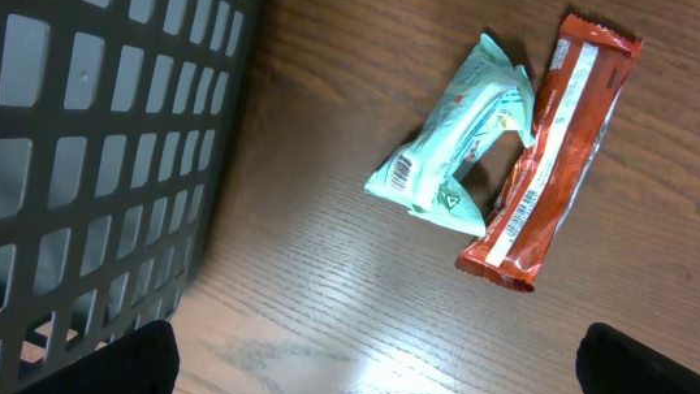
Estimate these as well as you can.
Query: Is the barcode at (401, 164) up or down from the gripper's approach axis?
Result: down
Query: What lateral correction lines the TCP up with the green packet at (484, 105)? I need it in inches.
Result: right 2.5
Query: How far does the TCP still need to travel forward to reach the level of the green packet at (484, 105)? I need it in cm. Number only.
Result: 16.7
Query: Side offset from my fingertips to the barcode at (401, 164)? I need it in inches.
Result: right 0.7
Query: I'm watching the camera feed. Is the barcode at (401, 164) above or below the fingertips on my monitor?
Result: above
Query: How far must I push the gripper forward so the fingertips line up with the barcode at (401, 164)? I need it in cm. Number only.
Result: 17.3
